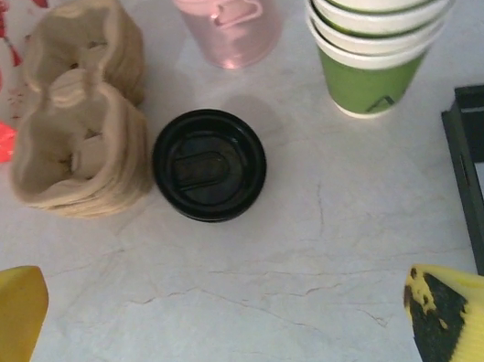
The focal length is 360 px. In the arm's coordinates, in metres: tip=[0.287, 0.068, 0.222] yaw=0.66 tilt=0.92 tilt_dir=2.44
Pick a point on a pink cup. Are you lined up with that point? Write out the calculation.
Pink cup: pixel (230, 14)
Spot straight below the gripper: (298, 303)
Offset right in the image ≈ -0.029 m
Offset up in the image ≈ 0.227 m
Image right, in the arm's axes = (cos(yaw), sin(yaw)) = (cos(0.66), sin(0.66)) = (0.790, 0.613)
Image up, in the arm's axes = (-sin(yaw), cos(yaw)) = (-0.613, 0.790)
Move = offset right × image right + offset up × image up = -0.029 × (0.790, 0.613) + 0.227 × (-0.613, 0.790) = (-0.162, 0.162) m
Target = tip + move = (0.287, 0.068) + (-0.162, 0.162) = (0.125, 0.230) m
Distance to move = √((-0.162)² + 0.162²) = 0.229 m
Lined up (within 0.02 m)? 0.229 ≥ 0.02, so no
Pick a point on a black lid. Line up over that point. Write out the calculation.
Black lid: pixel (208, 156)
Spot straight below the gripper: (298, 303)
Offset right in the image ≈ -0.060 m
Offset up in the image ≈ 0.114 m
Image right, in the arm's axes = (cos(yaw), sin(yaw)) = (cos(0.66), sin(0.66)) = (0.790, 0.613)
Image up, in the arm's axes = (-sin(yaw), cos(yaw)) = (-0.613, 0.790)
Move = offset right × image right + offset up × image up = -0.060 × (0.790, 0.613) + 0.114 × (-0.613, 0.790) = (-0.117, 0.053) m
Target = tip + move = (0.287, 0.068) + (-0.117, 0.053) = (0.170, 0.121) m
Distance to move = √((-0.117)² + 0.053²) = 0.128 m
Already lined up (within 0.02 m)? 0.128 ≥ 0.02, so no
